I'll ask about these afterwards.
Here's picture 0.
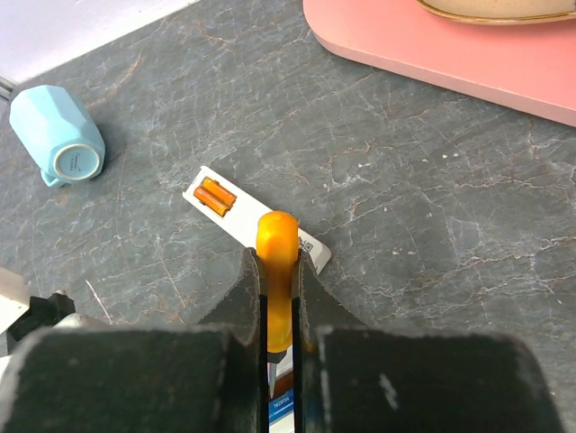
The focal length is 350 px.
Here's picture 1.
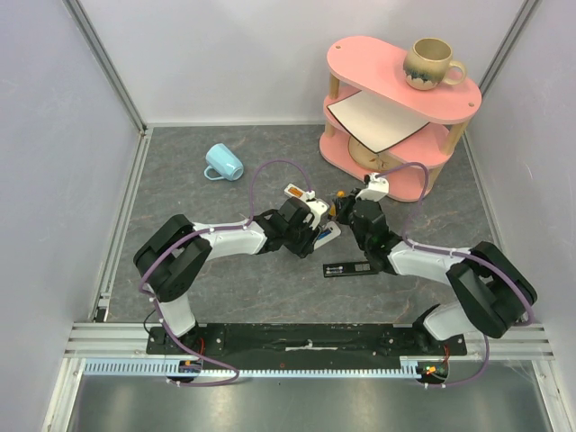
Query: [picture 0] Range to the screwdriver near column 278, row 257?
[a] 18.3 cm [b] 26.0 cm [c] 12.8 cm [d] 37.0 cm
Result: c
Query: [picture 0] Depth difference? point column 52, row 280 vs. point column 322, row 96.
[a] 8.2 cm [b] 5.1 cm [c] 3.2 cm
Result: a
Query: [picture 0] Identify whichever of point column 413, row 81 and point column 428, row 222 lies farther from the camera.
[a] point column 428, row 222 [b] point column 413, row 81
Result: b
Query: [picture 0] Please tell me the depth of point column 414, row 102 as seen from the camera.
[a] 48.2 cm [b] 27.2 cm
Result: b
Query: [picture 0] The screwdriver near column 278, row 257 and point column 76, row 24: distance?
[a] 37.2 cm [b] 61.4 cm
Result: b
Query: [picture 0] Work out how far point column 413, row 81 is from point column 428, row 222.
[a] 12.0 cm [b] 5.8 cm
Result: a
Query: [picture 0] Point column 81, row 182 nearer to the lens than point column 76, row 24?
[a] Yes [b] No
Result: a
